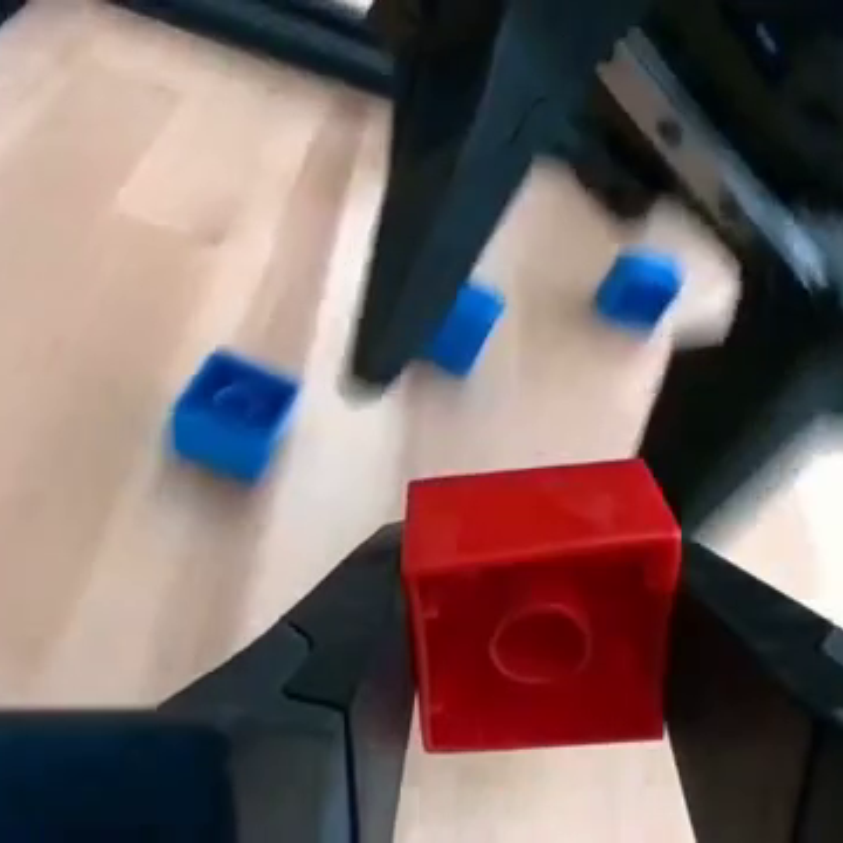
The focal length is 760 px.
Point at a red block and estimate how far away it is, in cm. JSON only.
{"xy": [542, 546], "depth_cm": 8.4}
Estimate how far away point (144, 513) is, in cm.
23.1
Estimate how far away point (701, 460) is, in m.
0.149
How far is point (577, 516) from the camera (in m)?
0.089
